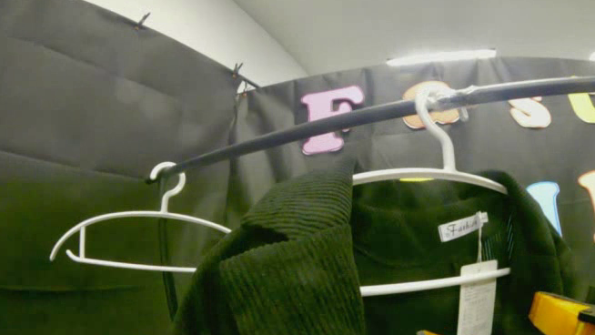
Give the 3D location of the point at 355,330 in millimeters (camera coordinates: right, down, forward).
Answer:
(24, 86, 113)

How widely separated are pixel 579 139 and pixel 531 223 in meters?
0.966

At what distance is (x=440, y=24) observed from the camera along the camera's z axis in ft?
7.278

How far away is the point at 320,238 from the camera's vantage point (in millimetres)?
137

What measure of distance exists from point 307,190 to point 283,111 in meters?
1.258

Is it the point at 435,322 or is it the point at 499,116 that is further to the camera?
the point at 499,116

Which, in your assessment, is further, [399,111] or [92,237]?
[92,237]

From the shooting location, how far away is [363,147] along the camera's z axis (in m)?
1.139

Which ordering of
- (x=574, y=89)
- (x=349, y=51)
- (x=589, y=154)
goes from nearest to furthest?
(x=574, y=89) < (x=589, y=154) < (x=349, y=51)

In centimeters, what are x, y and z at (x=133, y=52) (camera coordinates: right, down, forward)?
(-70.6, -55.7, 99.6)

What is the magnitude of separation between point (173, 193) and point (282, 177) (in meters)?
0.740

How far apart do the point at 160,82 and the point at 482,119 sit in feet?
4.298

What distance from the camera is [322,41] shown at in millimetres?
2773

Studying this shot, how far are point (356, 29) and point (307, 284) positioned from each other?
296.8 centimetres

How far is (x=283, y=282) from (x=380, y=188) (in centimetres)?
15.4

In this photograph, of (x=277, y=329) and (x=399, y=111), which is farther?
(x=399, y=111)

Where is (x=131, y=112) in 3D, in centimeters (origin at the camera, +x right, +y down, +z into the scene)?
(-63.4, -24.7, 96.1)

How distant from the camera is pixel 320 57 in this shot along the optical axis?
3.034m

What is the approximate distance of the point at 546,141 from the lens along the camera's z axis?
2.535 feet

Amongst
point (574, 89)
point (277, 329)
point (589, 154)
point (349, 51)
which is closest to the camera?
point (277, 329)

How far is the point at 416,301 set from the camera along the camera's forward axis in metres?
0.217

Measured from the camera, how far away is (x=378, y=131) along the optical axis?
1142 mm

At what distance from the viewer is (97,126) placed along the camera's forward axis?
2.728 feet
